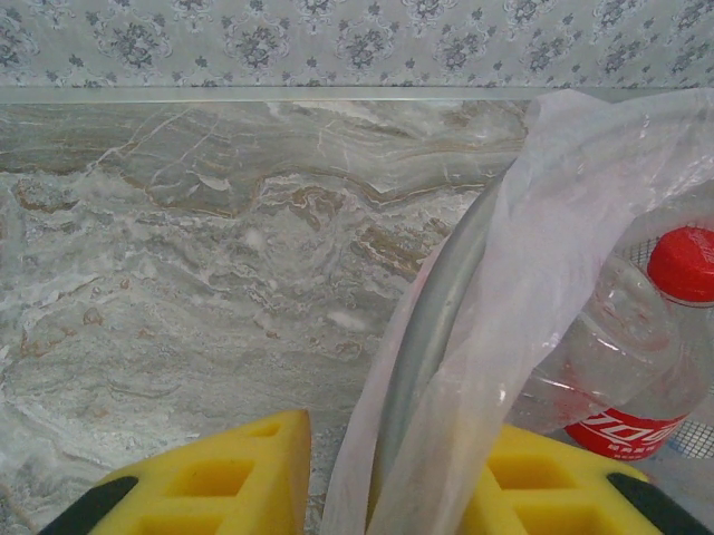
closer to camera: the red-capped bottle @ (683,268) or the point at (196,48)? the red-capped bottle @ (683,268)
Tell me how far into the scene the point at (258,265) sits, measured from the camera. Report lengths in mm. 382 millimeters
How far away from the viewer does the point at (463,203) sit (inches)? 17.9 inches
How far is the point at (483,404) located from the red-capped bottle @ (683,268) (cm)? 15.1 centimeters
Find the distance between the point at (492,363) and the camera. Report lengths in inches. 2.8 inches
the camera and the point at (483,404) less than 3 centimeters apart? no
